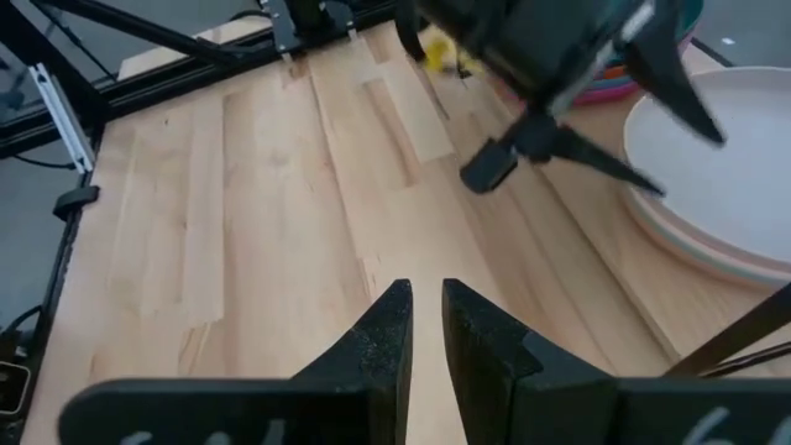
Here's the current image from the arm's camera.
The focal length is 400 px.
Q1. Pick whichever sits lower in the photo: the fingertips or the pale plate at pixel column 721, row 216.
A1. the fingertips

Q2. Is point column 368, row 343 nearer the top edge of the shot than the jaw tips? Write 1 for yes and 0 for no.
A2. 0

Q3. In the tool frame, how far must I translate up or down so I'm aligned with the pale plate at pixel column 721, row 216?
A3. 43 mm down

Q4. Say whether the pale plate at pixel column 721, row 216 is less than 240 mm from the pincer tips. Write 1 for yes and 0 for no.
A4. 0

